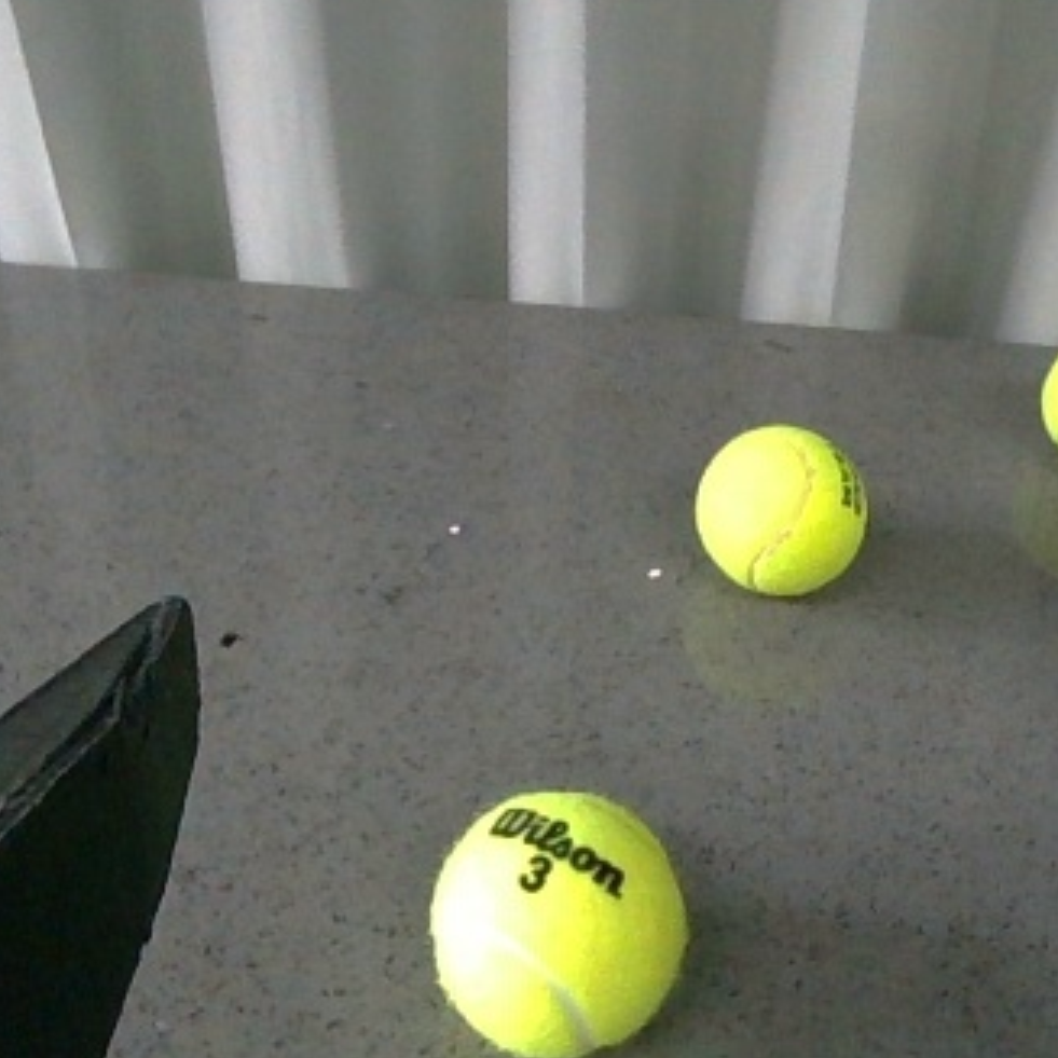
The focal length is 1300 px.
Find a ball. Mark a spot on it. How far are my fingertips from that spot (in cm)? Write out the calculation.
Where the fingertips would meet: pixel (710, 656), depth ≈ 10.2 cm
Ball: pixel (558, 923), depth ≈ 32.5 cm
Forward = object depth − fingertip depth = 32.5 − 10.2 = 22.3 cm
Right of the fingertips ≈ -1.9 cm
Down from the fingertips ≈ 11.5 cm
Straight-line distance = √(forward² + right² + down²) = √(22.3² + (-1.9)² + 11.5²) = 25.2 cm
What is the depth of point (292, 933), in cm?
37.9
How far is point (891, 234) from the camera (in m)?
0.68
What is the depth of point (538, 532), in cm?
54.7
